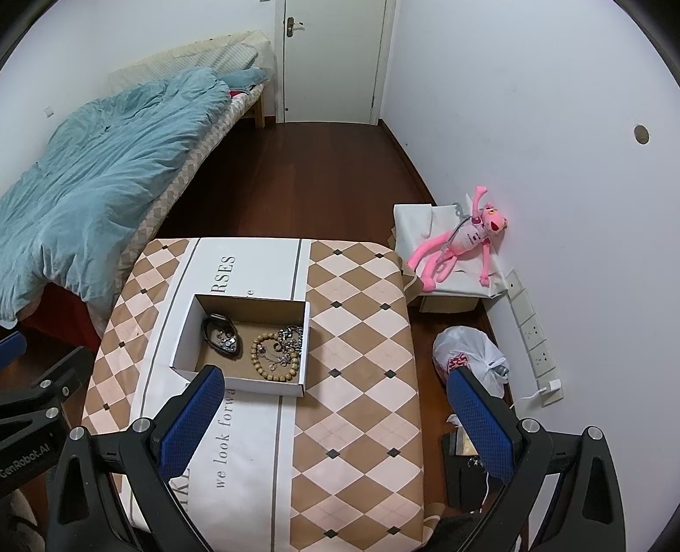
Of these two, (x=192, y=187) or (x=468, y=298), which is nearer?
(x=468, y=298)

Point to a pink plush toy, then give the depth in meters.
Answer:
(463, 239), 0.852 meters

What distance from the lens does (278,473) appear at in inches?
10.76

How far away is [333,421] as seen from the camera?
1.078ft

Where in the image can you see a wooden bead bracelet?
(275, 357)

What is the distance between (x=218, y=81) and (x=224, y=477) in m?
1.778

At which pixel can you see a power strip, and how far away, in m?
(535,339), 0.625 m

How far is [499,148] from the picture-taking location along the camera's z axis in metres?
0.737

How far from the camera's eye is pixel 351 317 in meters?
0.436

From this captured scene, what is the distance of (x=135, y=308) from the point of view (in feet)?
1.317

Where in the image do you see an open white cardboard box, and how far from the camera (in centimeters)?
(185, 339), 32.5 centimeters

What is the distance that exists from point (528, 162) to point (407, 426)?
0.790 m

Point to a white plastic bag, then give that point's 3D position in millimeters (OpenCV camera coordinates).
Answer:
[472,357], at (390, 232, 692)

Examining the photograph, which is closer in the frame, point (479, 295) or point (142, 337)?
point (142, 337)

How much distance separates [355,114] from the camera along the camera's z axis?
2.138 metres

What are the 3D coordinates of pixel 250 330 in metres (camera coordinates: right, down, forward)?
(-0.142, 0.086, 0.402)

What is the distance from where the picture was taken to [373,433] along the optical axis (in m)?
0.320

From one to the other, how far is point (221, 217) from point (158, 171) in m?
0.675

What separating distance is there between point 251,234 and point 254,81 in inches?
48.11

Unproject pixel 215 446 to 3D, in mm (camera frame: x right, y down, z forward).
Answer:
(-170, 232, 284)

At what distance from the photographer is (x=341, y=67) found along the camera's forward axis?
1751 mm

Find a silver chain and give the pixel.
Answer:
(291,337)
